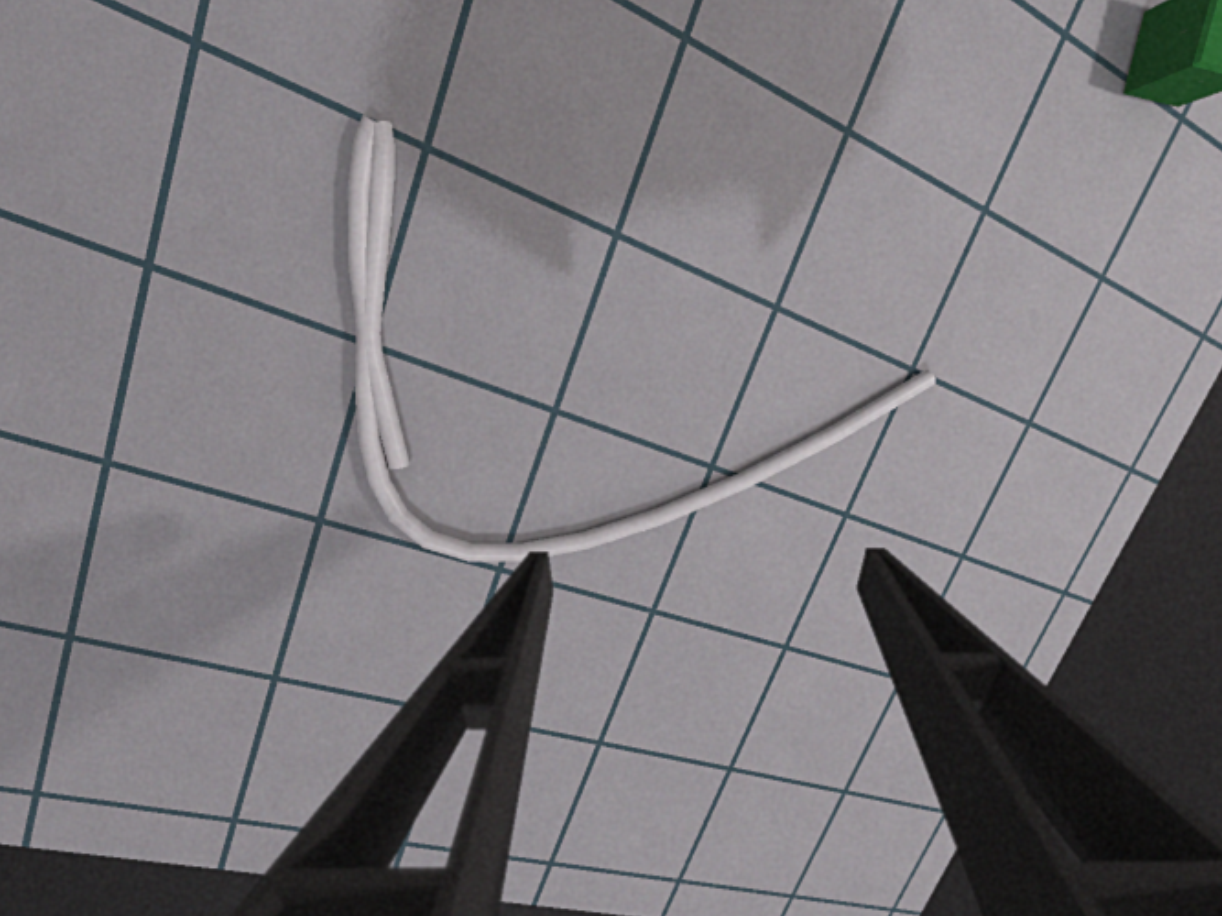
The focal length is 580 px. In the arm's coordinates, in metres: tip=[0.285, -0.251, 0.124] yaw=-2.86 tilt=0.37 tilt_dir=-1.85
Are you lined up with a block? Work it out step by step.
Block: at (1199, 46)
Spot straight below the gripper: (621, 458)
Gap right in the image ≈ 0.180 m
Gap up in the image ≈ 0.124 m
Image right, in the arm's axes = (cos(yaw), sin(yaw)) = (cos(-2.86), sin(-2.86)) = (-0.961, -0.278)
Image up, in the arm's axes = (-sin(yaw), cos(yaw)) = (0.278, -0.961)
Move = gap right · image right + gap up · image up = 0.180 · (-0.961, -0.278) + 0.124 · (0.278, -0.961) = (-0.139, -0.169) m
Target = tip + move = (0.285, -0.251) + (-0.139, -0.169) = (0.146, -0.420) m
Distance to move = √((-0.139)² + (-0.169)²) = 0.219 m
Lined up (within 0.02 m)? 0.219 ≥ 0.02, so no
